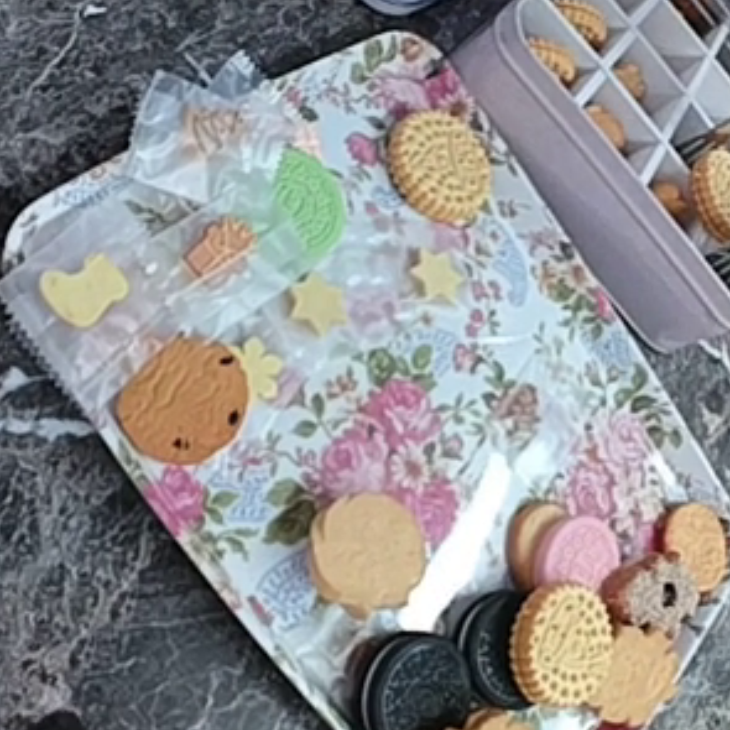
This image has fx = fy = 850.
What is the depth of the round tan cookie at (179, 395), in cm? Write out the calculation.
Physical size ≈ 3.5 cm
Opposite edges: (148, 364), (227, 443)
Size in the image = √((227 - 148)² + (443 - 364)²) = 112 px
Distance from the camera = focal length · physical size / size in the image = 850 · 3.5 / 112 = 26.6 cm
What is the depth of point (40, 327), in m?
0.225
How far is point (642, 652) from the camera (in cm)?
31.7
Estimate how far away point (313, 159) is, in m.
0.312
